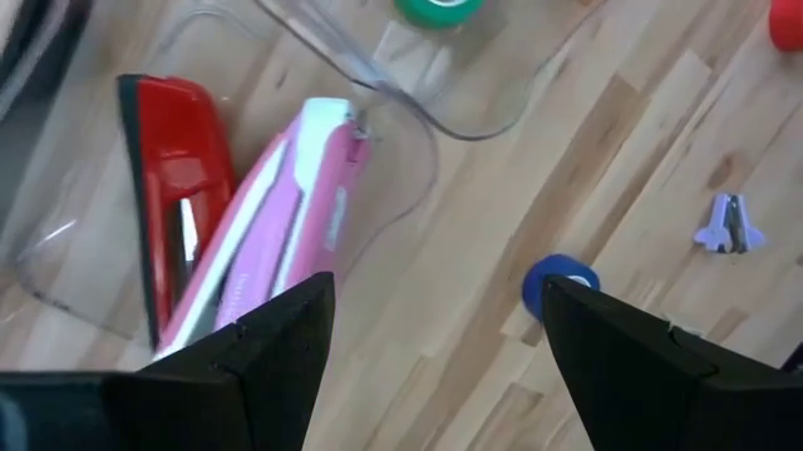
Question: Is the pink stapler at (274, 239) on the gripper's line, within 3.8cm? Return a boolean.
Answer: False

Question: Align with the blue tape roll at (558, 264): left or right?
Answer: right

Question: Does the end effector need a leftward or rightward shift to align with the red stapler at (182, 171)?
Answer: left

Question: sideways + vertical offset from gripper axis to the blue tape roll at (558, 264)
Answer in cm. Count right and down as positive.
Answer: 11.7, 8.7

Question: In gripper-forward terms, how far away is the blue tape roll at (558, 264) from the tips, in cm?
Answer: 20.9

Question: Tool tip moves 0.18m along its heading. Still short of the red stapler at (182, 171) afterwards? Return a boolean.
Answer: False

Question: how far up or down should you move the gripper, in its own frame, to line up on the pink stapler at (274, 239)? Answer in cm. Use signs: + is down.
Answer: 2.2

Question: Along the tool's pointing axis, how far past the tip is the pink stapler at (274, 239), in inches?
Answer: 3.9

